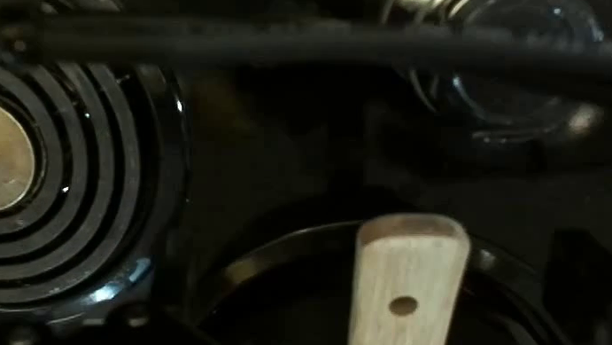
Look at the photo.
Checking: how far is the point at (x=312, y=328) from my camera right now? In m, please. Looks like 0.301 m.
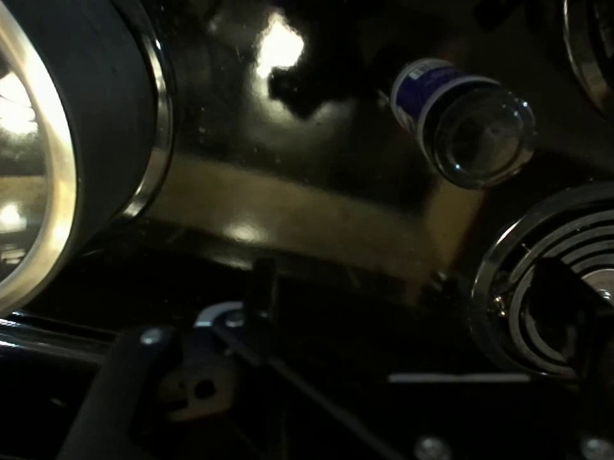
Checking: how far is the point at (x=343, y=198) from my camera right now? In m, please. Looks like 0.326 m.
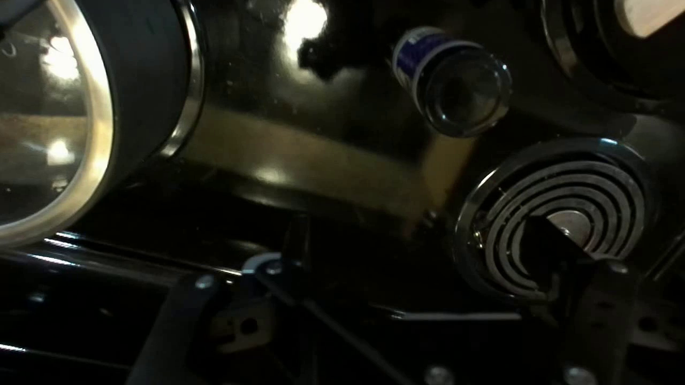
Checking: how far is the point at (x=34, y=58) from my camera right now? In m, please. Looks like 0.242 m.
